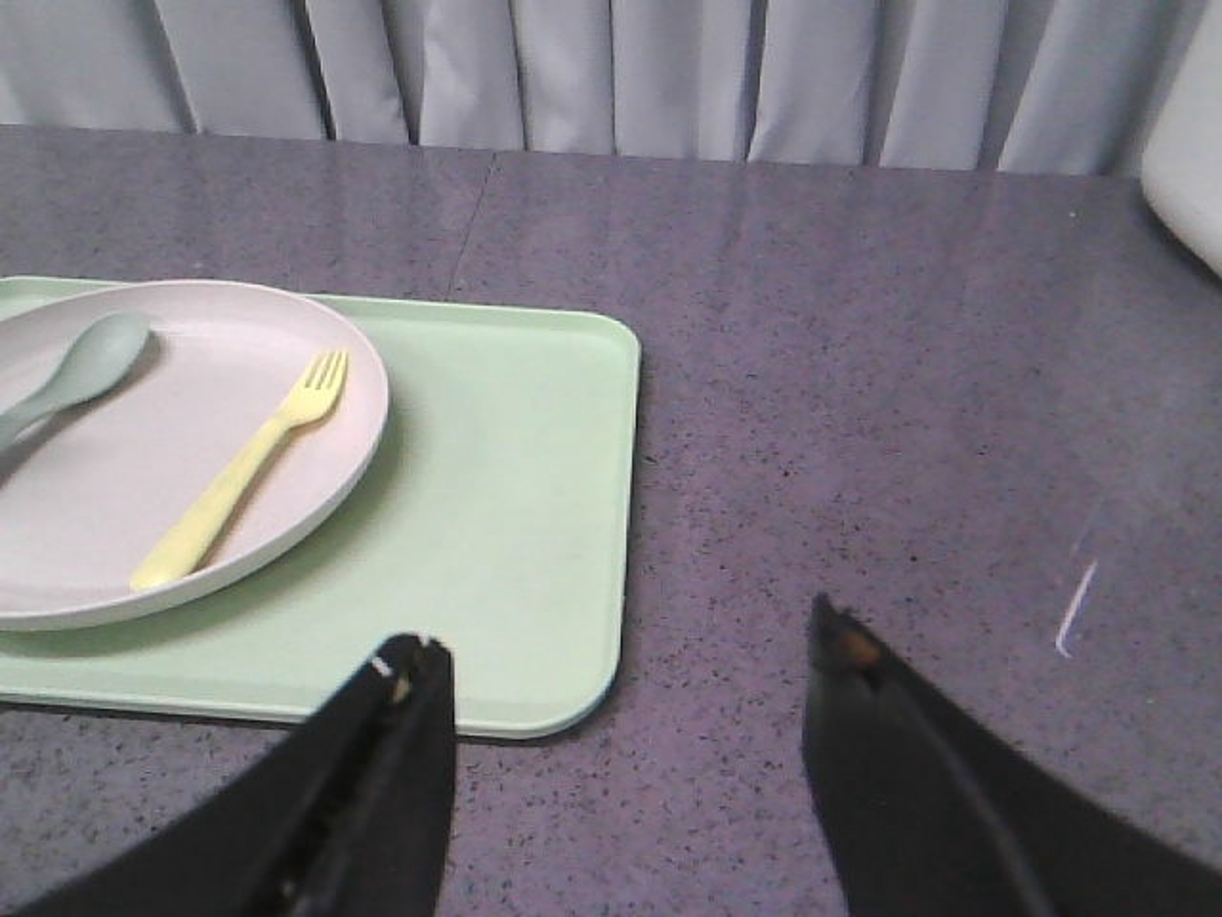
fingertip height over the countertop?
I'd estimate 0.195 m.
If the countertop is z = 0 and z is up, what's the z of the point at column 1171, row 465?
Its height is 0.000 m.
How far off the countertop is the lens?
The camera is at 0.294 m.
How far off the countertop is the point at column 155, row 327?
It's 0.017 m up.
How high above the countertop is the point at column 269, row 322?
It's 0.019 m up.
